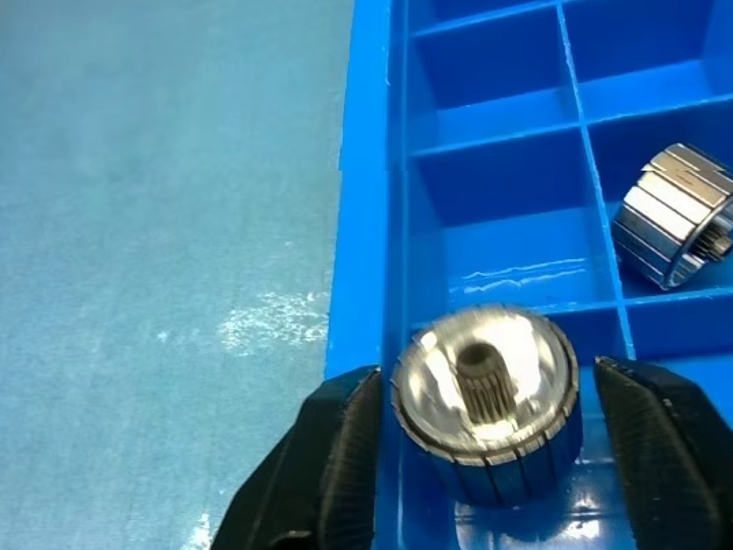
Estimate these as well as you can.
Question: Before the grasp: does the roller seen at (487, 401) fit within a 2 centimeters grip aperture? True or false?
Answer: False

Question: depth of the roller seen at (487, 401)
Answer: 101 millimeters

